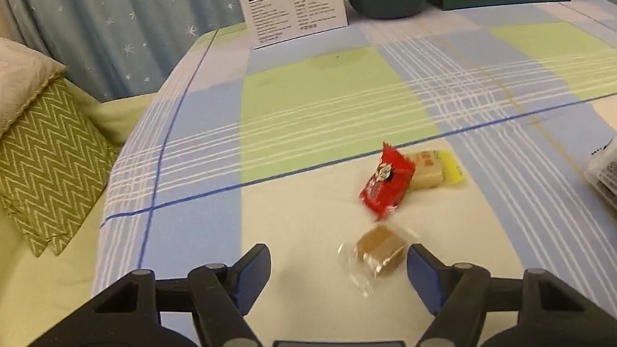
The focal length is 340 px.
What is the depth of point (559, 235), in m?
0.157
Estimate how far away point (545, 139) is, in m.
0.213
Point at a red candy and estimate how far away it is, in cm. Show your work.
Position in the image: (387, 187)
Edge pixels: (374, 212), (401, 154)
Size in the image = √((401 - 374)² + (212 - 154)²) = 64 px
True size ≈ 3.6 cm
Depth = focal length × true size / size in the image = 340 × 3.6 / 64 = 19.1 cm
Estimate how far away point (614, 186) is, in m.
0.144
